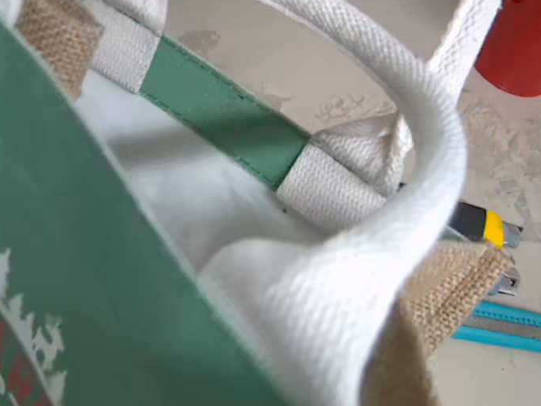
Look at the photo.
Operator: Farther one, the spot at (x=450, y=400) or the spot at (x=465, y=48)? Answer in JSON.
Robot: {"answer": "spot at (x=450, y=400)"}
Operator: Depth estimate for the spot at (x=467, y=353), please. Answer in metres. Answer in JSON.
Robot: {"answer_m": 0.410}
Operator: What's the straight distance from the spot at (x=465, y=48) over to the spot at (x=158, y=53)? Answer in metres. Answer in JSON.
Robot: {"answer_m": 0.119}
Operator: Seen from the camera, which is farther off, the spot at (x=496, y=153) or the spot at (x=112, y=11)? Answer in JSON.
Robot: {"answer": "spot at (x=496, y=153)"}
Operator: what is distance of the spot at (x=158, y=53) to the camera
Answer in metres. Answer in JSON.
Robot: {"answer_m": 0.219}
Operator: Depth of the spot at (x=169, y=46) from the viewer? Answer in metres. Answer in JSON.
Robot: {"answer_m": 0.218}
